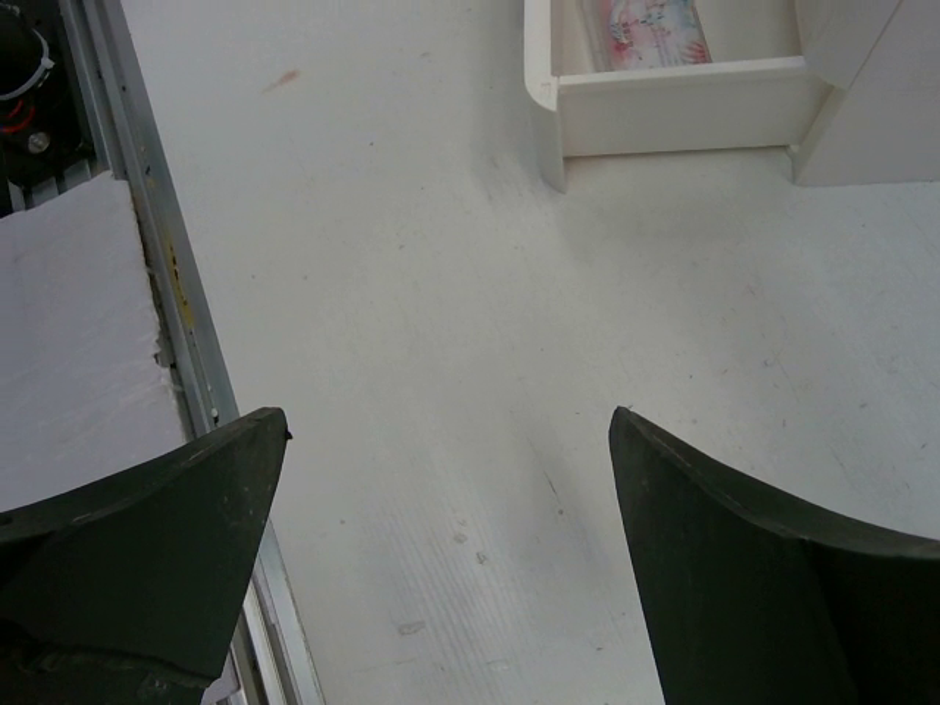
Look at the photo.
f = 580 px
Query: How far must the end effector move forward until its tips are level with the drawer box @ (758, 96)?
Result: approximately 7.7 inches
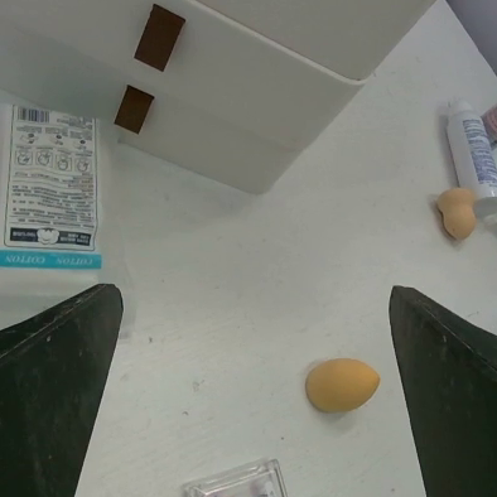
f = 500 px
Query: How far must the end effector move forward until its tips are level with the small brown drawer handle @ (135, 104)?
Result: approximately 8.8 inches
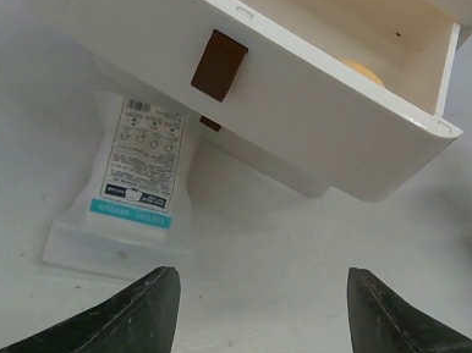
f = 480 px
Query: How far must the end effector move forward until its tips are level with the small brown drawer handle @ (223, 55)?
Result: approximately 5.7 inches
